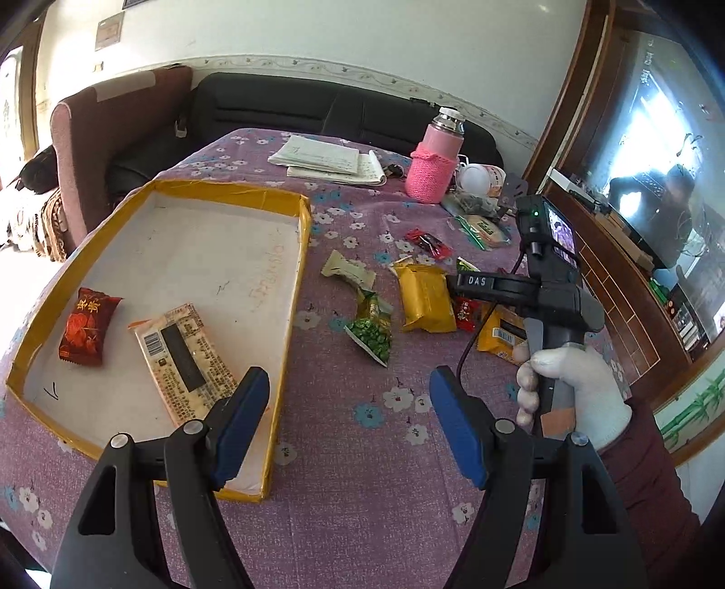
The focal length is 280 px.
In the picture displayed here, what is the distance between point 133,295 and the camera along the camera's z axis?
208 millimetres

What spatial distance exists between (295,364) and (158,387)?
0.11 m

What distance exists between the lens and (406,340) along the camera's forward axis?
0.26 m

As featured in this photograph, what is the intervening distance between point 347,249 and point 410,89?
154.9 cm

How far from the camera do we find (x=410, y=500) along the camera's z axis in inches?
6.27

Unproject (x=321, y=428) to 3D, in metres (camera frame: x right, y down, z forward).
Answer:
(-0.020, 0.095, 0.187)

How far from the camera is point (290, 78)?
1.16m

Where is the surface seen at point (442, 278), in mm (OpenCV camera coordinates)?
(100, -20, 289)

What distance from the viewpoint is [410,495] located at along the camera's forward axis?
162 millimetres

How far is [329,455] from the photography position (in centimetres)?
17.4

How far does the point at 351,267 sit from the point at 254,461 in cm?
20.1

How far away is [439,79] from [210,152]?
59.37 inches

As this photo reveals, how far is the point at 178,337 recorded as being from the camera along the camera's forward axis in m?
0.18

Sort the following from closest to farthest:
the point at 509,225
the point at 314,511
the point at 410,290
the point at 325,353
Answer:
the point at 314,511, the point at 325,353, the point at 410,290, the point at 509,225

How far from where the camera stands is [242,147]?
49.3cm

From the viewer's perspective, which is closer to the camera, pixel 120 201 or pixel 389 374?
pixel 389 374

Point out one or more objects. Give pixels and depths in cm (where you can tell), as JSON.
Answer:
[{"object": "red candy", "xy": [86, 326]}, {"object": "pale barcode packet", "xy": [186, 358], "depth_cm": 17.2}, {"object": "green pea packet", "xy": [374, 331], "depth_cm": 22.9}, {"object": "yellow packet", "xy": [426, 297], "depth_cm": 26.8}, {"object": "shallow yellow-rimmed box", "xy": [290, 290]}, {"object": "dark sofa", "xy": [317, 104], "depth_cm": 119.2}]

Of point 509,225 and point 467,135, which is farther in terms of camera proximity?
point 467,135
